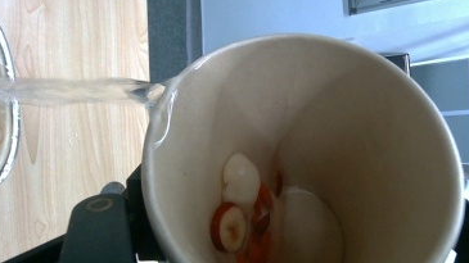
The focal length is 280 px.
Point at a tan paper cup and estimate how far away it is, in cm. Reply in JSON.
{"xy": [298, 100], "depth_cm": 11.5}
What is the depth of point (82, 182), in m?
0.36
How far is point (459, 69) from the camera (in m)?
1.74
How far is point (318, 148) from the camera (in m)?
0.13
